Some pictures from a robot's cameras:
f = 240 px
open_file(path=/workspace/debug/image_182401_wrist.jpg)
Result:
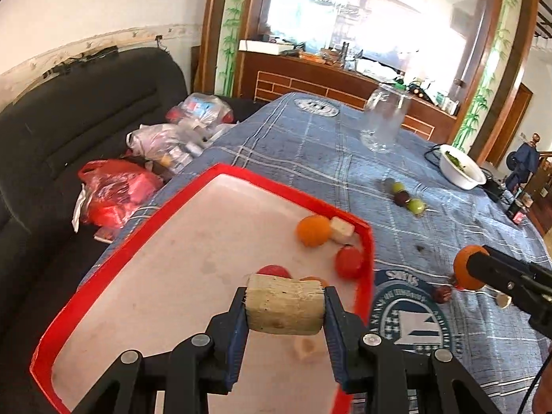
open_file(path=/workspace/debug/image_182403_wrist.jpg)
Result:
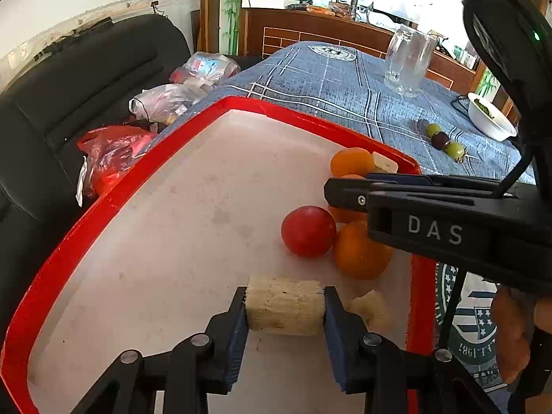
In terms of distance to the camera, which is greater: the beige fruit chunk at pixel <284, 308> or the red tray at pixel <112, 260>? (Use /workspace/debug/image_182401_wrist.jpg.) the red tray
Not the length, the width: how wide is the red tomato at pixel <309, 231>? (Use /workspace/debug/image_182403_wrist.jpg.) 3.2 cm
